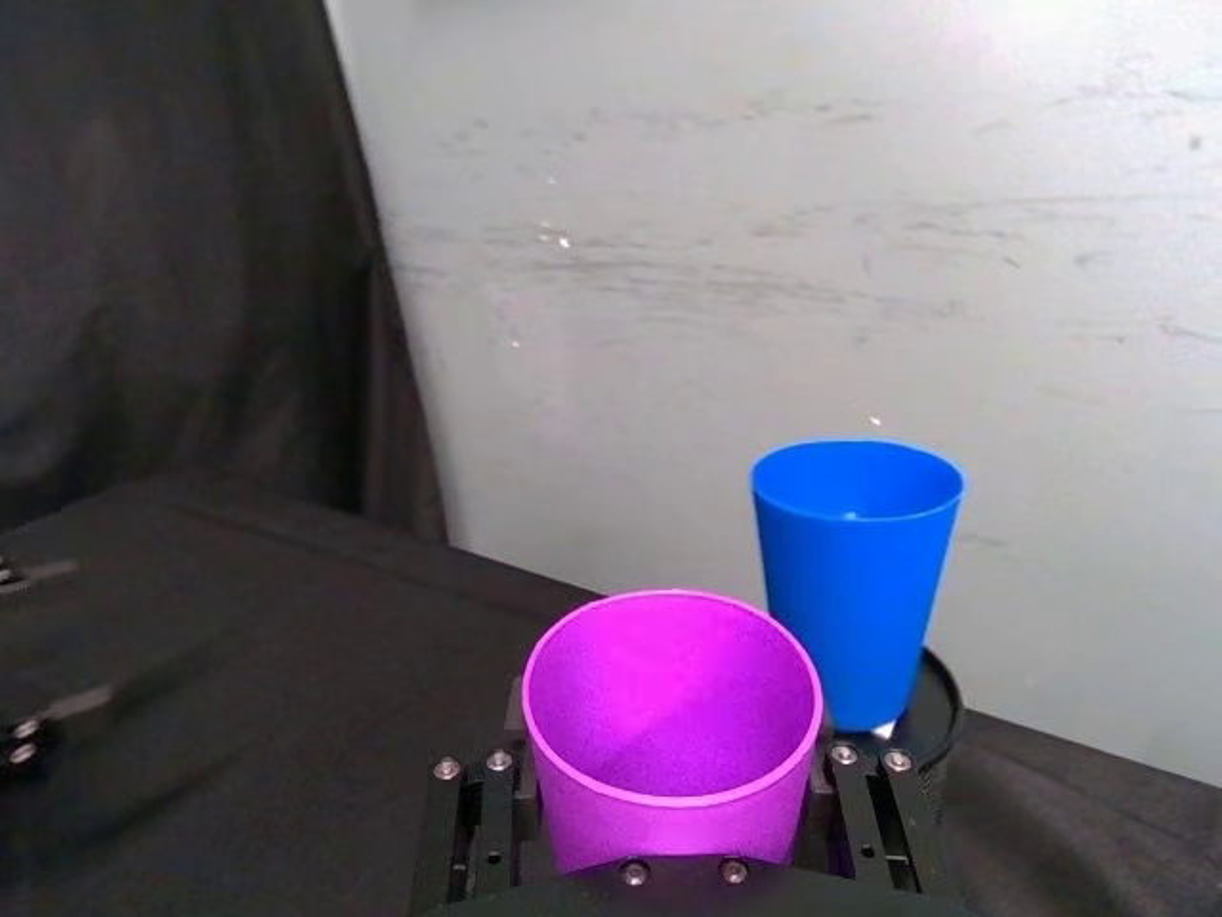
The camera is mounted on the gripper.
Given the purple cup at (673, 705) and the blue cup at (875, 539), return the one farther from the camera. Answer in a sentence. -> The blue cup is the more distant one.
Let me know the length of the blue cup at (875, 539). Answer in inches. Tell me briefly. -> 3.8 inches end to end.
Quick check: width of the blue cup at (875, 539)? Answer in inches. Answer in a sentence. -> I'd estimate 1.9 inches.
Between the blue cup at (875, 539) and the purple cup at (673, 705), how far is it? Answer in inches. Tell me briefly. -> Straight line: 3.2 inches.
